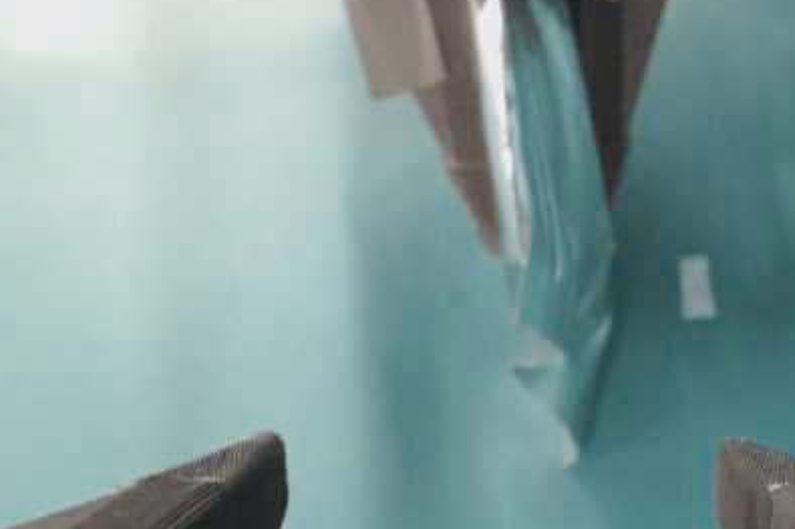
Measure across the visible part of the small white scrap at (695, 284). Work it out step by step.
Physical span ≈ 1.9 cm
Opposite edges: (691, 255), (701, 319)
Span in pixels = √((701 - 691)² + (319 - 255)²) = 65 px
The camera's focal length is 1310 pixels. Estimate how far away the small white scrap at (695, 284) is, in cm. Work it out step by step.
Depth = focal length × physical span / span in pixels = 1310 × 1.9 / 65 = 38.3 cm
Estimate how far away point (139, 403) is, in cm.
37.5
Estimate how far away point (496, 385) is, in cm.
37.6
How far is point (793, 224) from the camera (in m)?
0.39
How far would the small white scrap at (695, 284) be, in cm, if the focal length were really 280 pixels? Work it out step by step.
Depth = focal length × physical span / span in pixels = 280 × 1.9 / 65 = 8.2 cm
